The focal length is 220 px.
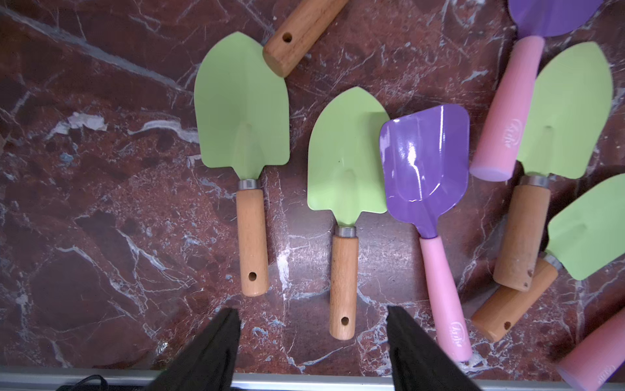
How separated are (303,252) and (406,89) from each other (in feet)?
0.53

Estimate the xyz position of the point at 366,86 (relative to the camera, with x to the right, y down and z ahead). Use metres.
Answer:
(0.046, -0.083, 0.182)

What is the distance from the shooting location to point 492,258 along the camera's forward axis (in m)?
0.21

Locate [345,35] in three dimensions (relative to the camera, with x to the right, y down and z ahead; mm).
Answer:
(27, -119, 174)

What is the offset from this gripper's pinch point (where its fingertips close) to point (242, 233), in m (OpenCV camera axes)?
(-0.055, -0.021, 0.080)

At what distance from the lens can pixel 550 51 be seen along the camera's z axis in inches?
6.92

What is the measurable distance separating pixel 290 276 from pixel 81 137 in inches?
8.55

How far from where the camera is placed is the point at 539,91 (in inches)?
6.94

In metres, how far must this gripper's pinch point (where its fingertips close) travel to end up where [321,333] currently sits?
0.15

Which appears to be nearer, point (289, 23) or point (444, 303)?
point (289, 23)

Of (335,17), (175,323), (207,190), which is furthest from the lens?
(175,323)

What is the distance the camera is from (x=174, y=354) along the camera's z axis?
0.23 metres

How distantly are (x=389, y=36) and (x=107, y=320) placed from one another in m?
0.36

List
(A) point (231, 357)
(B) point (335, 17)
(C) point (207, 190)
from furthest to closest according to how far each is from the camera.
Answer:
(C) point (207, 190)
(B) point (335, 17)
(A) point (231, 357)

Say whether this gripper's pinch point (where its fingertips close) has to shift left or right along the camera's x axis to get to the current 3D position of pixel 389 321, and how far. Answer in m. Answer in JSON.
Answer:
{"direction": "right", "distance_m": 0.033}

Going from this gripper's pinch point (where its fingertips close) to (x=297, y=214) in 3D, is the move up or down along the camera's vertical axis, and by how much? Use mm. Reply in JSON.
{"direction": "up", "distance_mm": 33}

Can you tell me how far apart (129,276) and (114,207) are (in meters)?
0.06

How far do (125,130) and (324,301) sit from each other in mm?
230

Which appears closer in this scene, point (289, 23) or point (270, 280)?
point (289, 23)

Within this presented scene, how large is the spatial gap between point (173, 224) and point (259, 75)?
14.6 cm

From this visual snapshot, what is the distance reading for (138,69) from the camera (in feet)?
0.59

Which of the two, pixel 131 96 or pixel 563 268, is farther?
pixel 563 268

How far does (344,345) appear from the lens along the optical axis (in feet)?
0.74

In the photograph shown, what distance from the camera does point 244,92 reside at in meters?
0.18

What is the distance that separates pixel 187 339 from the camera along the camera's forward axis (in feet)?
0.73

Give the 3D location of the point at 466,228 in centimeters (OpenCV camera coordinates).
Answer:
(14.4, 3.0, 20.3)

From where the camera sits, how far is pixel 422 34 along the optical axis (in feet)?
0.57
